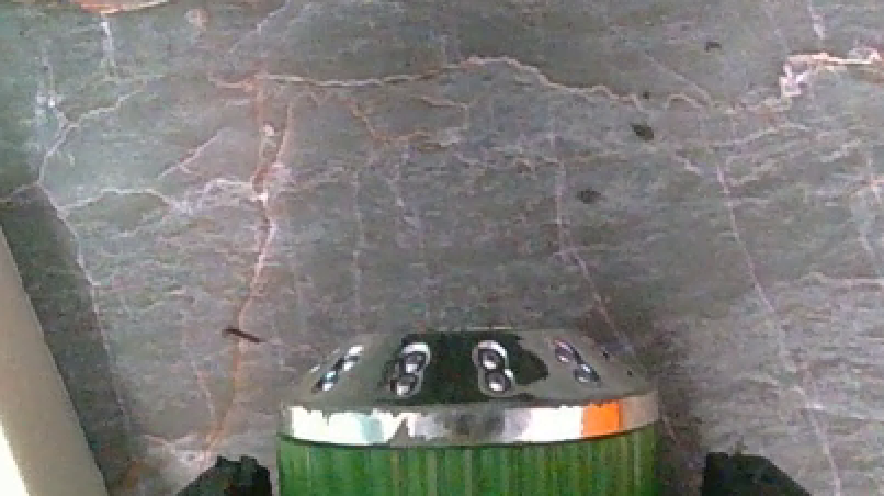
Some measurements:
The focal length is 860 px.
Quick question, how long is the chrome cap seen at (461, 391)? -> That's around 0.038m.
